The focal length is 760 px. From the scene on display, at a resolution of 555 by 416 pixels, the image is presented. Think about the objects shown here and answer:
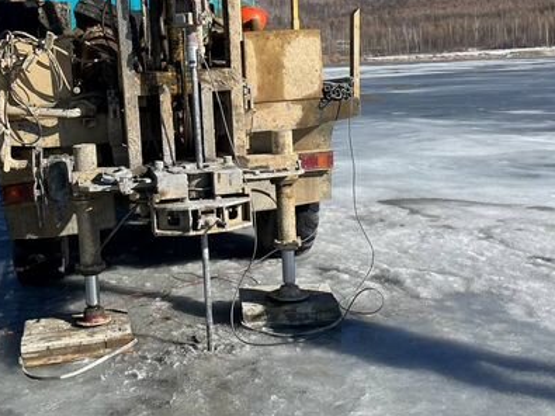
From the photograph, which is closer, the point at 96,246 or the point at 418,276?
the point at 96,246

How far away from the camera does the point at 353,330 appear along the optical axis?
450 centimetres

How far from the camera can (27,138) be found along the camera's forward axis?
4.41 m

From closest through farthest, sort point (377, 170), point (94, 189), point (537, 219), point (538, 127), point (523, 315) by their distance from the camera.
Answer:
point (94, 189)
point (523, 315)
point (537, 219)
point (377, 170)
point (538, 127)

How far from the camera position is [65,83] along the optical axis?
4440 mm

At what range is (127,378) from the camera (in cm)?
395

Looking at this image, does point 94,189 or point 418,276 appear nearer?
point 94,189

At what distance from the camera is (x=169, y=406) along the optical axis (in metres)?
3.64

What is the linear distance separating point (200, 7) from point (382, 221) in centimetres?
342

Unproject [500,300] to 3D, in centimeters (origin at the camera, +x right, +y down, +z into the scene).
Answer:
(141, 58, 489)

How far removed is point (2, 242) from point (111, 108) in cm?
287

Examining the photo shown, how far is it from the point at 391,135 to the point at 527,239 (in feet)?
21.9

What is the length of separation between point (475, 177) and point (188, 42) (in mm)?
5621

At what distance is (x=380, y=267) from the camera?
562cm

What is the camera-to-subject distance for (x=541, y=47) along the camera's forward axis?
7942 cm

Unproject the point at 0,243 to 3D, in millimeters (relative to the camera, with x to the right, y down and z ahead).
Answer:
(-2439, 314, 6686)

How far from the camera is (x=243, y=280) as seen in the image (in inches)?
216

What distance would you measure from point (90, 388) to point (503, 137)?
31.3ft

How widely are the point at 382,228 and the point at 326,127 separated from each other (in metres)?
1.63

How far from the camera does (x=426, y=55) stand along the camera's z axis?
70.8 meters

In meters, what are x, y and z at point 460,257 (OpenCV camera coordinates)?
(1.36, 0.37, 5.74)

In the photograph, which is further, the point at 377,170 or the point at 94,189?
the point at 377,170

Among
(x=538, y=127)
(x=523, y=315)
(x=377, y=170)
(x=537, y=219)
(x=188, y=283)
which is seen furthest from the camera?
(x=538, y=127)
